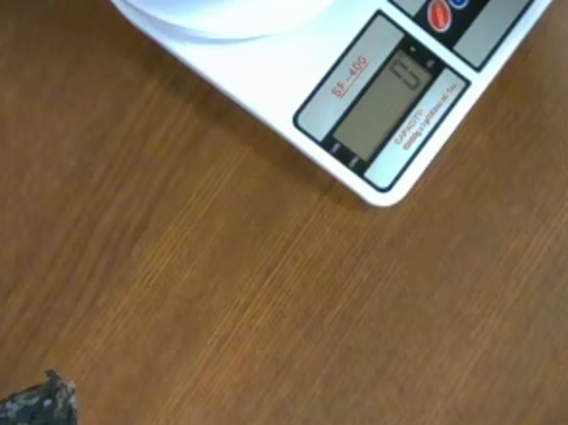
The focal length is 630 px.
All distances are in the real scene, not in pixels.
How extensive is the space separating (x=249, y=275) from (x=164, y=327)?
0.047 m

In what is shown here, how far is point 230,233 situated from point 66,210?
8.0 cm

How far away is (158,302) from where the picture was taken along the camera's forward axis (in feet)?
1.015

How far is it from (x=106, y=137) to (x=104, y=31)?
2.13 inches

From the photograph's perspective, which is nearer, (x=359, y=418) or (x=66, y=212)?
(x=359, y=418)

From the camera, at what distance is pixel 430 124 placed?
28.5 cm

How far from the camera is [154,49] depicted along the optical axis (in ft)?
1.057

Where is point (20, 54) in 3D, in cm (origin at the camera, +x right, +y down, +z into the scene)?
(-12.9, -7.9, 33.1)

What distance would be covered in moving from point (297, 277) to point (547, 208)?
126 mm

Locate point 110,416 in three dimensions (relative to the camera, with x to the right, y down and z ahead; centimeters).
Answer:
(-7.9, 9.5, 30.7)

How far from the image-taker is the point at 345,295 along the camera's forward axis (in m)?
0.298

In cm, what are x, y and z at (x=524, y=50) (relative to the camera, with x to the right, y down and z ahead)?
(12.0, -8.1, 29.8)

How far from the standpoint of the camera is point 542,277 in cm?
28.7

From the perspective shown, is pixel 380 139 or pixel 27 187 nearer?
pixel 380 139

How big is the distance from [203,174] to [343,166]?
71mm

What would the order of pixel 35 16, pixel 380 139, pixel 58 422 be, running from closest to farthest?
pixel 58 422 → pixel 380 139 → pixel 35 16

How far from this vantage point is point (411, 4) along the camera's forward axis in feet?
0.940

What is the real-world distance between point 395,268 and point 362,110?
0.076m

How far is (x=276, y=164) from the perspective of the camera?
30.9 centimetres

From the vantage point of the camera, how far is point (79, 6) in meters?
0.330

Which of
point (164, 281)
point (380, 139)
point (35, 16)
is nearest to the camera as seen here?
point (380, 139)

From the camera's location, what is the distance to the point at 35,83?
328 millimetres

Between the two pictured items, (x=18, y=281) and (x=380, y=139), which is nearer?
(x=380, y=139)
